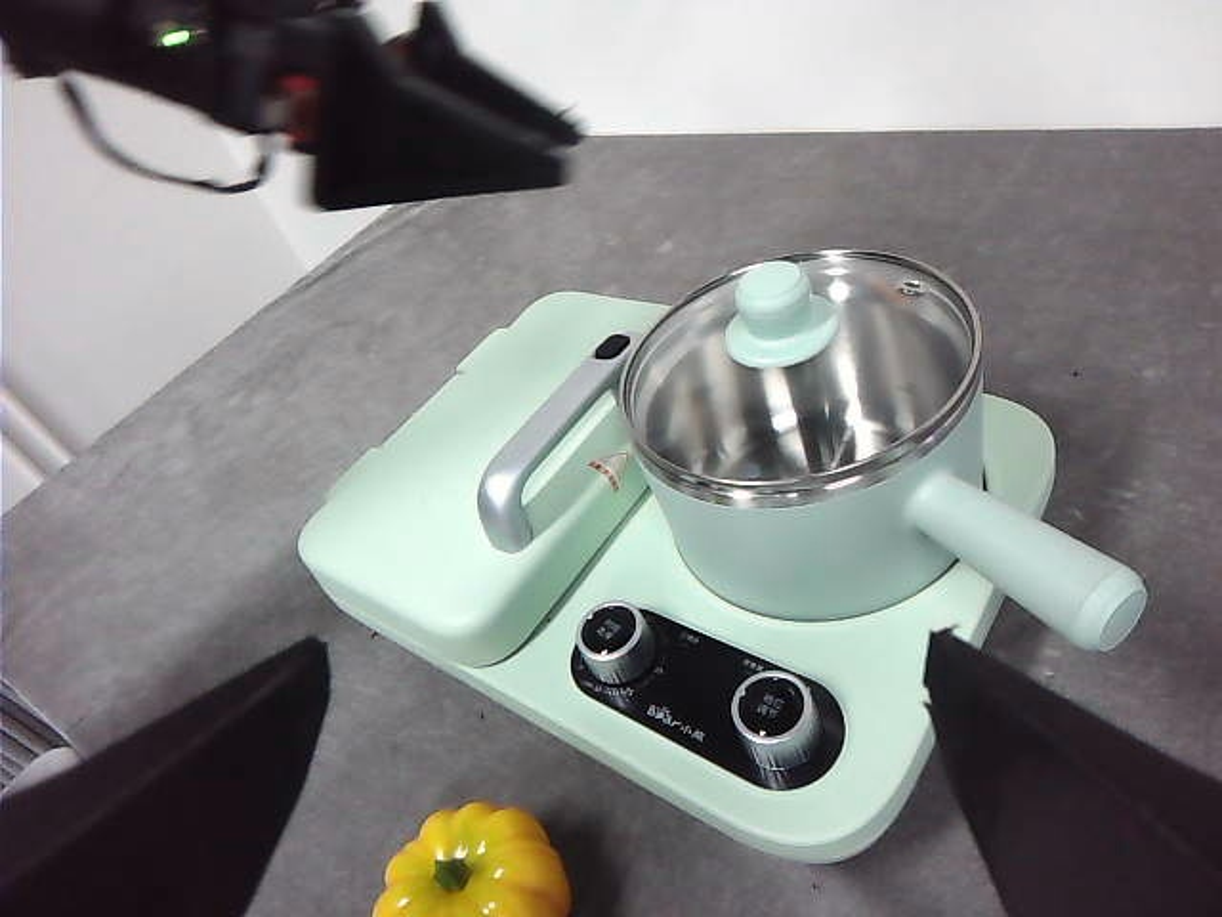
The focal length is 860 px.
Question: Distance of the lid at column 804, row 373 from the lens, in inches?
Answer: About 14.6 in

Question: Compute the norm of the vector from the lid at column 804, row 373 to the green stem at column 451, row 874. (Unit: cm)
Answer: About 25.5 cm

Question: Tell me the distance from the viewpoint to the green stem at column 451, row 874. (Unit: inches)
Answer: About 13.9 in

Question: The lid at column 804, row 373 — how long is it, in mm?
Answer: About 153 mm

